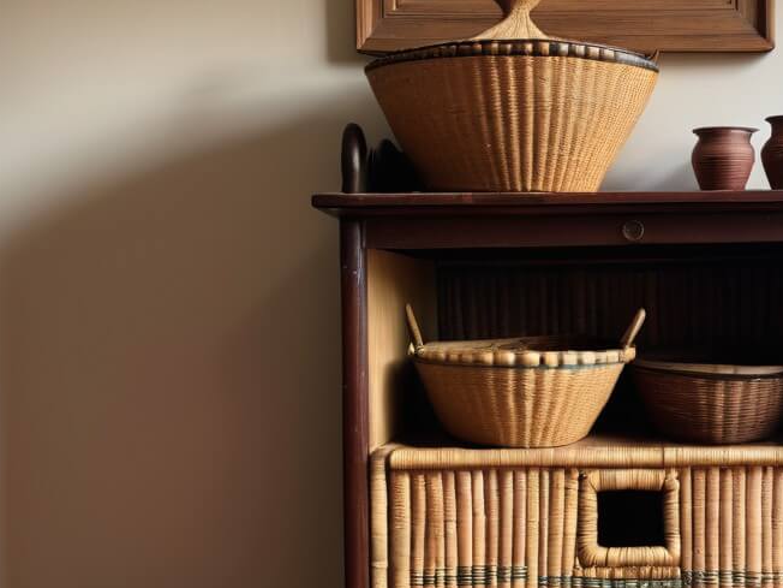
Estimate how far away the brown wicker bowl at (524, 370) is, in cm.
196.7
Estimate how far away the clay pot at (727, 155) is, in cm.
213.9
